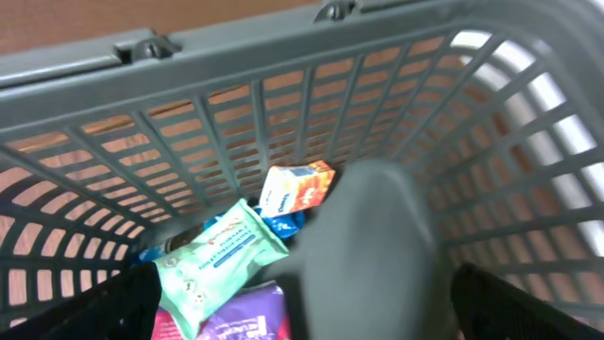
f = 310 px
Fingertips: closer than 10 centimetres to the purple packet at <247, 316>? Answer yes or no. -> No
The basket at <282, 57>: left or right of the hand? -> To line up with the basket at <282, 57>, the gripper must shift left.
Tell me whether the jaws would still fall short of the mint-green wipes packet at <219, 257> once pushed 6 centimetres along their axis. Answer yes or no. -> Yes
is it lined up with the small orange-and-white carton at <294, 185> within 4 centimetres or not
Answer yes or no. -> No
